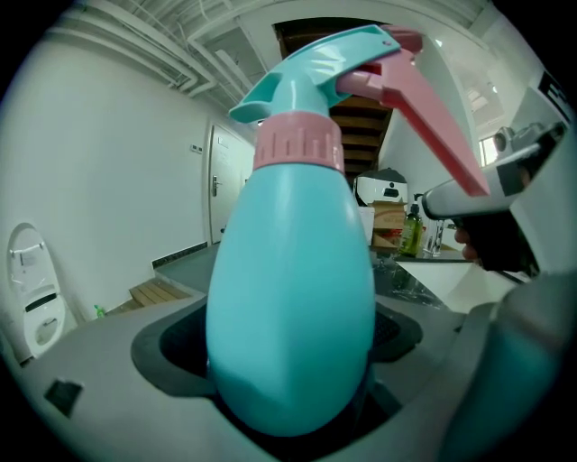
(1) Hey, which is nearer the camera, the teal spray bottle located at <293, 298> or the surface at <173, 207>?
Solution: The teal spray bottle located at <293, 298> is closer to the camera.
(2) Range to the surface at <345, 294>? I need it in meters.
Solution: I'd say 0.046 meters.
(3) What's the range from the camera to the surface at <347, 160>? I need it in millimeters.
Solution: Roughly 2066 millimeters from the viewpoint.
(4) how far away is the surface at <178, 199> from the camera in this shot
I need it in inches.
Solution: Around 55.7 inches.
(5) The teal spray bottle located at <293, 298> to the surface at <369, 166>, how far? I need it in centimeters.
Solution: approx 266.6 centimeters
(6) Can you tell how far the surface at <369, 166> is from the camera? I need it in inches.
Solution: Roughly 79.8 inches from the viewpoint.
